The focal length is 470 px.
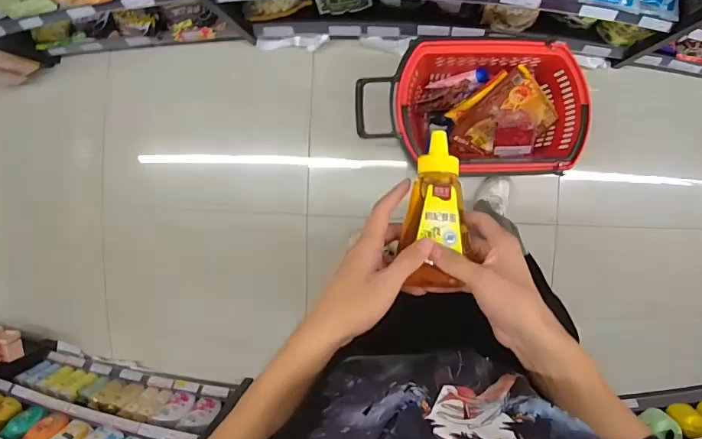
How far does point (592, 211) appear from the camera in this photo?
1.322m

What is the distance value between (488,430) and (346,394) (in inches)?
4.54

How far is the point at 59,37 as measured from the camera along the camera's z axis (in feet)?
4.158

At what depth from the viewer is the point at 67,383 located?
1.317 m

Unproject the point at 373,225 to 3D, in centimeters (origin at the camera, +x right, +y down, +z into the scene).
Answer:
(2.0, 0.5, 43.2)

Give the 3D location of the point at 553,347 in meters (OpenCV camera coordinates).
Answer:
(0.175, 0.113, 0.372)

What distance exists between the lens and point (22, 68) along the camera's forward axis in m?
1.306

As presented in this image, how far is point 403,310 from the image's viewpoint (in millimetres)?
933

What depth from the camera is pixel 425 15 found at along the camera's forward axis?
125.7 centimetres

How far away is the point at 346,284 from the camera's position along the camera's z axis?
40.1 centimetres

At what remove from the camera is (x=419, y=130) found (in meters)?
1.315

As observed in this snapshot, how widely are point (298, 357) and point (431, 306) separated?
59.0cm

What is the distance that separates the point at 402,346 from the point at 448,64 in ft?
2.257

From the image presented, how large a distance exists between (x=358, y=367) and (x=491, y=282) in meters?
0.138

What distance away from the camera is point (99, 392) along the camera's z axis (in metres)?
1.324

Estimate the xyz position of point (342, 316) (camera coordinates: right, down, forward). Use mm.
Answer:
(-8, 83, 399)
